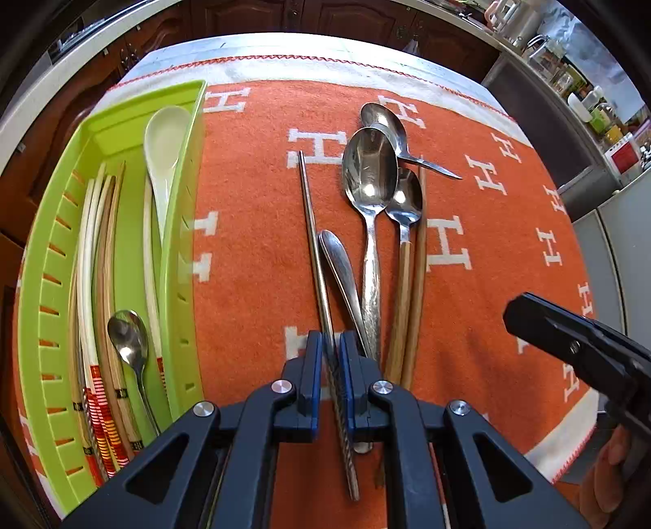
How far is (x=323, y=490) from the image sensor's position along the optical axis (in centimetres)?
10.1

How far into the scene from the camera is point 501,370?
140 millimetres

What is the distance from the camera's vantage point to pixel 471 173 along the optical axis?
0.643 ft

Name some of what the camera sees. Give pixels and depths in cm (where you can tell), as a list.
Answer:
- short-handled spoon (385, 124): 17.9 cm
- wooden-handled spoon (403, 204): 15.6 cm
- slim metal chopstick (311, 228): 14.5 cm
- pale ceramic soup spoon (165, 143): 12.4 cm
- fuzzy orange cloth (488, 252): 16.9 cm
- large mirror-bright spoon (369, 175)

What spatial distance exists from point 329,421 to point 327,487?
4.3 centimetres

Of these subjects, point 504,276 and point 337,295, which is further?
point 504,276

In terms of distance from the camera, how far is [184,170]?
100 mm

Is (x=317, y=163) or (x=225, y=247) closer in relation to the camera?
(x=225, y=247)

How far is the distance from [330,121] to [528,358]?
25.9 cm

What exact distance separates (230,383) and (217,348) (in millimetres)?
19

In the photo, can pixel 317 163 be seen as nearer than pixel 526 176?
Yes

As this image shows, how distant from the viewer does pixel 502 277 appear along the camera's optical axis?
164 mm

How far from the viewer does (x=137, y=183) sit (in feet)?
0.442

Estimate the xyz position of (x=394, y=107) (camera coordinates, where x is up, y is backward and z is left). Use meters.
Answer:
(0.172, -0.205, -0.072)

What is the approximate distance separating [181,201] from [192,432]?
0.324 ft

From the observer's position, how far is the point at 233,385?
0.373ft

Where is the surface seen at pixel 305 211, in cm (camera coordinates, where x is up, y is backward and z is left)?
(3.9, -14.9, 1.1)

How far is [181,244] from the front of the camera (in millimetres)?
105
